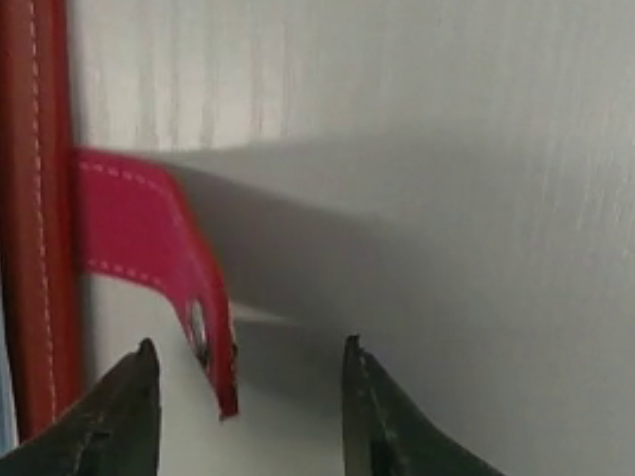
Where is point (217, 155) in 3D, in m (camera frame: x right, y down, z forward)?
(-0.015, -0.013, 0.143)

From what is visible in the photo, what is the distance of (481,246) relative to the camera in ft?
0.454

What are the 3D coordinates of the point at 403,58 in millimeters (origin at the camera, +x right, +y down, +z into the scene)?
(12, -25, 132)

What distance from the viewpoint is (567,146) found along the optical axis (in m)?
0.131

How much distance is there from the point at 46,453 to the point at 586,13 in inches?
3.43

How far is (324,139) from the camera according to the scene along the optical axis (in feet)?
0.454

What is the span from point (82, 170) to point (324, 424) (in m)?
0.058

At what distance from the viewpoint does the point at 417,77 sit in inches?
5.20

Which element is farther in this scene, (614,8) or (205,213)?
(205,213)

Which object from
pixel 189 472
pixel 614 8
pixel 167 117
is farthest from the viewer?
pixel 189 472

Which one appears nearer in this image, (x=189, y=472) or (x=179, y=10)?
(x=179, y=10)

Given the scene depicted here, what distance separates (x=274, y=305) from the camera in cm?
15.0

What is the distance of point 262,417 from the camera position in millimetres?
158

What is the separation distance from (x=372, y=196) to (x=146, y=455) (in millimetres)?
50

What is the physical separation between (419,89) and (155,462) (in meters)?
0.068

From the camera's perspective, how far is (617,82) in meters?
0.126

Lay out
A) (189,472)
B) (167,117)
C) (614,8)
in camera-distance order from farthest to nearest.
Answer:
(189,472), (167,117), (614,8)

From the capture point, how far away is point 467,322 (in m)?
0.144

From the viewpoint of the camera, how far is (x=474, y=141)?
133 mm

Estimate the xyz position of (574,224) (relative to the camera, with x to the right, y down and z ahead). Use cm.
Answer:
(3.7, -0.2, 13.4)

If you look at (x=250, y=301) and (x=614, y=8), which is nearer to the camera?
(x=614, y=8)

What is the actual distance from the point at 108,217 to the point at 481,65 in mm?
63
